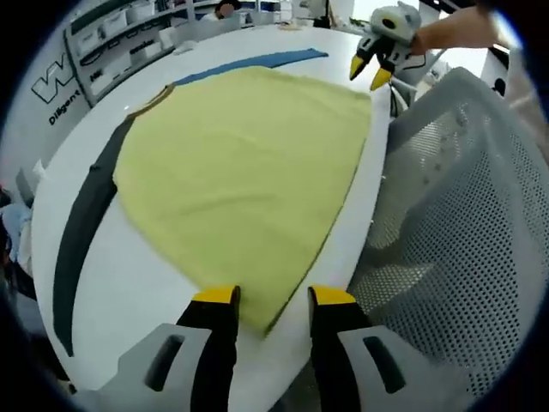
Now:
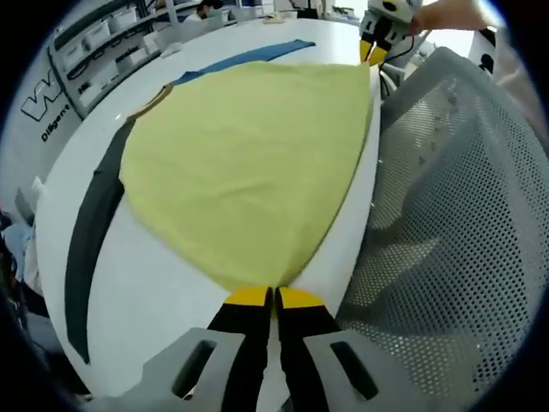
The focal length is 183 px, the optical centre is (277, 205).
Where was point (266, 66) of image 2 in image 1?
[269, 73]
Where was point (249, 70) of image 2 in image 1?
[252, 75]
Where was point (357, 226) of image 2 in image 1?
[353, 244]
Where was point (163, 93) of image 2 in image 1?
[164, 93]
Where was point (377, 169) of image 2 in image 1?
[380, 185]
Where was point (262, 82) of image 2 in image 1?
[265, 88]
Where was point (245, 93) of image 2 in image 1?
[247, 99]
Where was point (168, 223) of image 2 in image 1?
[158, 228]
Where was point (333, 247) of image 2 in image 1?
[326, 265]
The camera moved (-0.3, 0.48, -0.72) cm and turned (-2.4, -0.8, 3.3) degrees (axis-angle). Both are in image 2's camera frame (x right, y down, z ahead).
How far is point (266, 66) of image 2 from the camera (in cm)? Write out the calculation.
Match in image 1: (269, 73)
Lens distortion: too large to triangulate
Depth ~ 28.3 cm
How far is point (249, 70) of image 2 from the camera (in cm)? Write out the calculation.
Match in image 1: (252, 75)
Lens distortion: too large to triangulate
Depth ~ 28.4 cm
